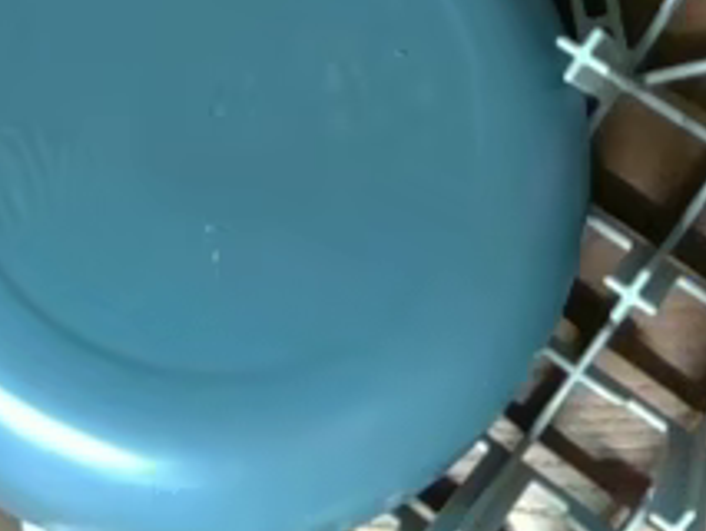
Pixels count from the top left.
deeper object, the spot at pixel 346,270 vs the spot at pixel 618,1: The spot at pixel 618,1
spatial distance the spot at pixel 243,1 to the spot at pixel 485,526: 153 millimetres
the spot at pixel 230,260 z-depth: 237 millimetres
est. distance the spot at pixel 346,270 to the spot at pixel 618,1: 127 millimetres
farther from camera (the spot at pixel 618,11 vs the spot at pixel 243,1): The spot at pixel 618,11
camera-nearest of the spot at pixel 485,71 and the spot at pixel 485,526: The spot at pixel 485,71
